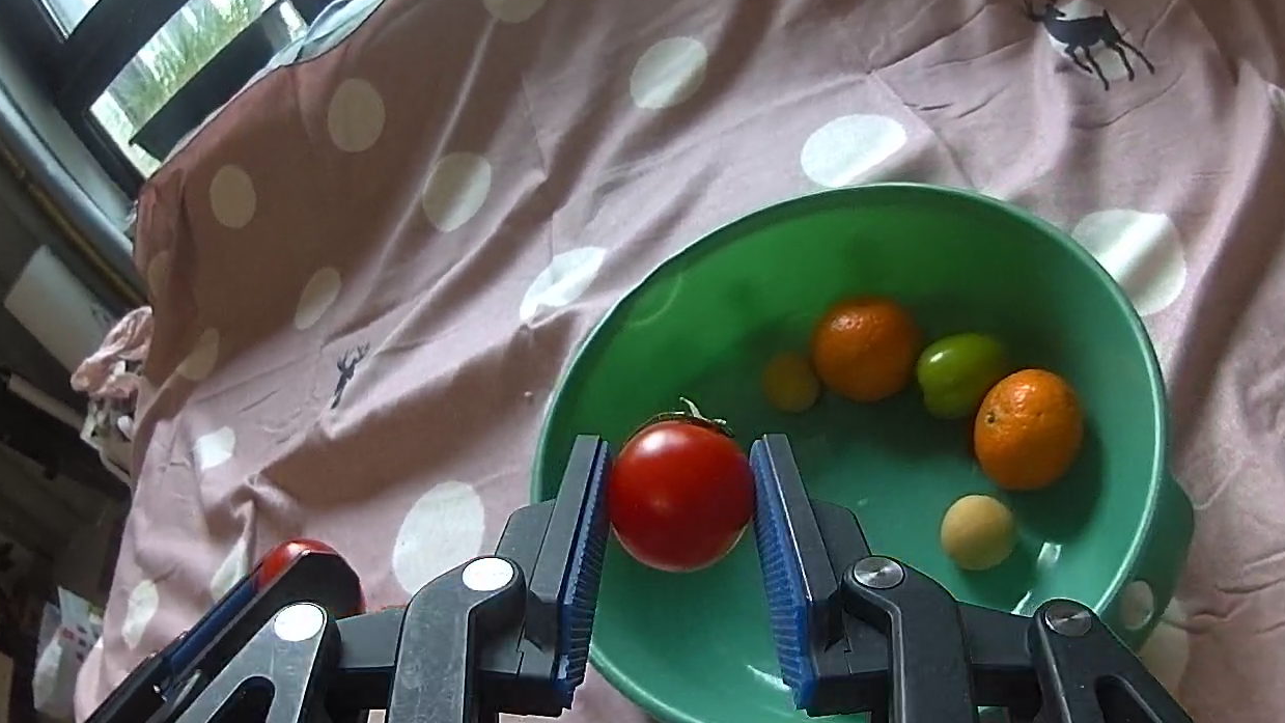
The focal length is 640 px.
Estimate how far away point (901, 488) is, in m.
0.234
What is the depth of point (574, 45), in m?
0.516
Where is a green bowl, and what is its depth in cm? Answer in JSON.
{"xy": [971, 263], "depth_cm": 23.3}
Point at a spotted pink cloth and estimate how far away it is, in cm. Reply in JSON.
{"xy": [786, 1], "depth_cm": 46.8}
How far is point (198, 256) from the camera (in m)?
0.586
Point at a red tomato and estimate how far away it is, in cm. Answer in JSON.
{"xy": [682, 483], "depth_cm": 10.9}
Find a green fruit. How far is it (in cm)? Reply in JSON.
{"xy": [965, 366], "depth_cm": 22.9}
